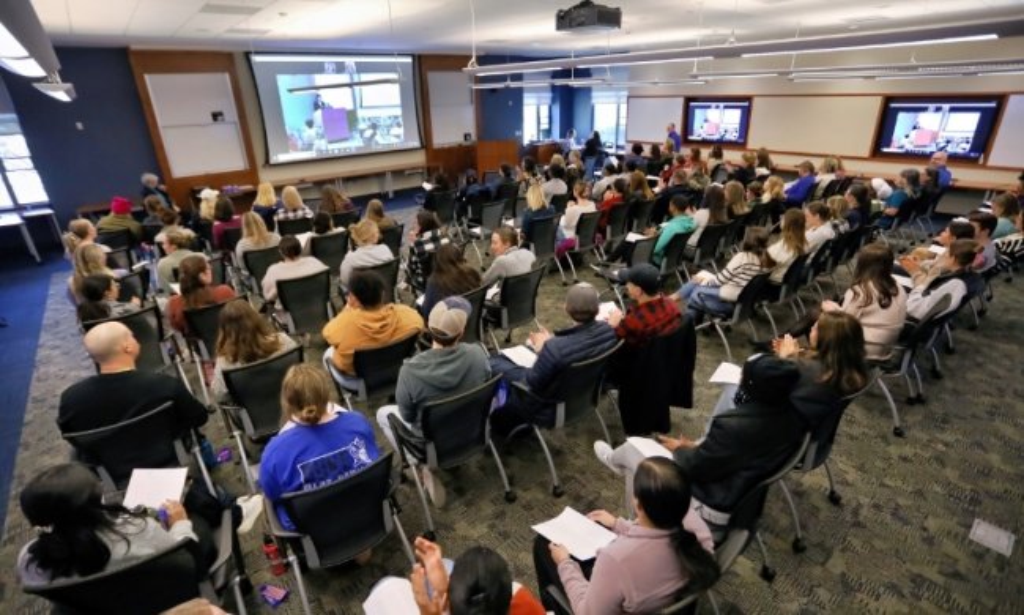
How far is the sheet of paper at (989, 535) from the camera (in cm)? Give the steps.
Opposite edges: (970, 527), (1013, 547)
Real size ≈ 25.4 cm
Apparent size = √((1013 - 970)² + (547 - 527)²) = 47 px
Focal length ≈ 500 px
Depth = focal length × real size / apparent size = 500 × 25.4 / 47 = 270.2 cm
